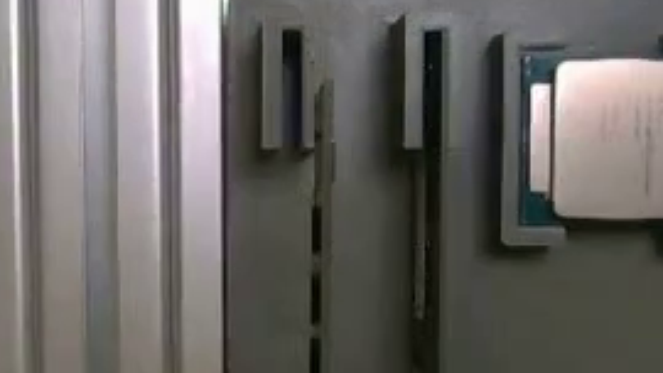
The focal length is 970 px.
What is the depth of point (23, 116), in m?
0.277
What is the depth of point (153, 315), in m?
0.276
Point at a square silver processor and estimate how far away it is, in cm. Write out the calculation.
Pixel: (624, 111)
Edges: (622, 60), (622, 219)
Span in pixels = 219 - 60 = 159 px
True span ≈ 4.2 cm
Distance = focal length * true span / span in pixels = 970 * 4.2 / 159 = 25.6 cm
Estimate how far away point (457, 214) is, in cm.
26.7
